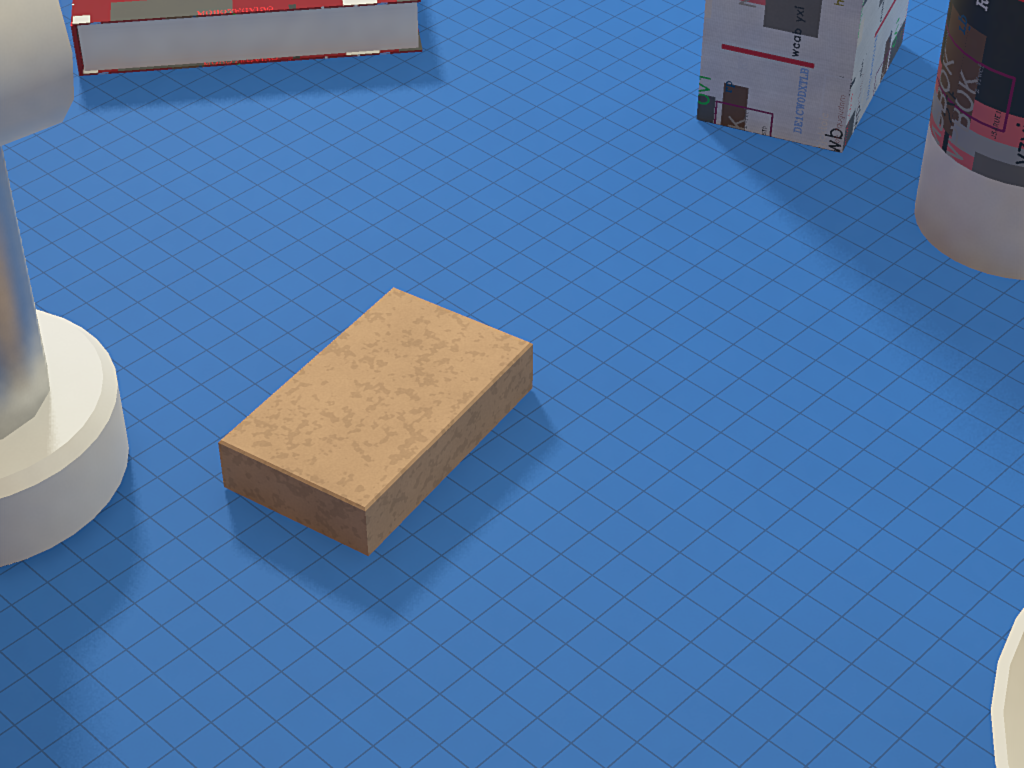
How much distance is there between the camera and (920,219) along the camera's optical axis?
713 millimetres

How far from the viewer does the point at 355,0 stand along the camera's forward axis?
79.7 cm

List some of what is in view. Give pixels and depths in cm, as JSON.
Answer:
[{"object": "box", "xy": [377, 419], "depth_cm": 60.0}]

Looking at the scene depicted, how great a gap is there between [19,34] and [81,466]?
14.1 centimetres

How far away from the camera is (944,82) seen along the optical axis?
2.210 feet

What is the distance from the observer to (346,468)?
58.3 centimetres

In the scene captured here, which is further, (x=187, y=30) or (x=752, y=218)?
(x=187, y=30)

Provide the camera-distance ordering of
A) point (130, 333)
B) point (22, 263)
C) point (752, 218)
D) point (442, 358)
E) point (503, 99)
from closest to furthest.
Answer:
point (22, 263) < point (442, 358) < point (130, 333) < point (752, 218) < point (503, 99)

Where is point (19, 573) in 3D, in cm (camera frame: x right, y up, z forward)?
(-15.1, -5.8, 57.7)

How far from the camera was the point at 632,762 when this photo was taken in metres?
0.523

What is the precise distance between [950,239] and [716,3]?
13.1cm

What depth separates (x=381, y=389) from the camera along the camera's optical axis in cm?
61.1

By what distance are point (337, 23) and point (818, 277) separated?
0.245 meters

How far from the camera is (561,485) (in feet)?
1.992

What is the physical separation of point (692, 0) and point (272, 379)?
12.22 inches

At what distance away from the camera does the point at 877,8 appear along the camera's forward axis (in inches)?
29.19

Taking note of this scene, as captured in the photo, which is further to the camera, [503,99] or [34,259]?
[503,99]

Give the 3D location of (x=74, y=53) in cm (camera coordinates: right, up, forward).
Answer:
(-18.8, 14.2, 81.2)
